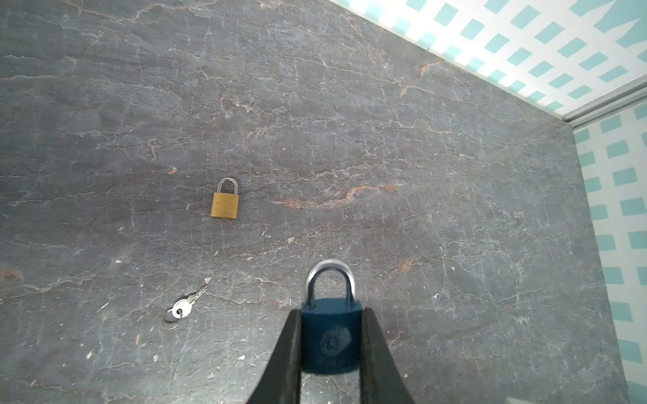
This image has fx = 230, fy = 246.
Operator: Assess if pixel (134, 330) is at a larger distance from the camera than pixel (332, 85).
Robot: No.
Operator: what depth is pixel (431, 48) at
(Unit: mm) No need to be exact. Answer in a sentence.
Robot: It's 461mm away.
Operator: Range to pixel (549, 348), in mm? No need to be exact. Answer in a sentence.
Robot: The depth is 332mm.
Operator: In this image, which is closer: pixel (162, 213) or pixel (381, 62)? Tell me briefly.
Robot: pixel (162, 213)
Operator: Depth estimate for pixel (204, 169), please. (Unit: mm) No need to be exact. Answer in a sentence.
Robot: Pixel (204, 169) sits about 248mm away.
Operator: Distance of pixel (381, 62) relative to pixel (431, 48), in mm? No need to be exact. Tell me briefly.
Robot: Roughly 166mm in a straight line.
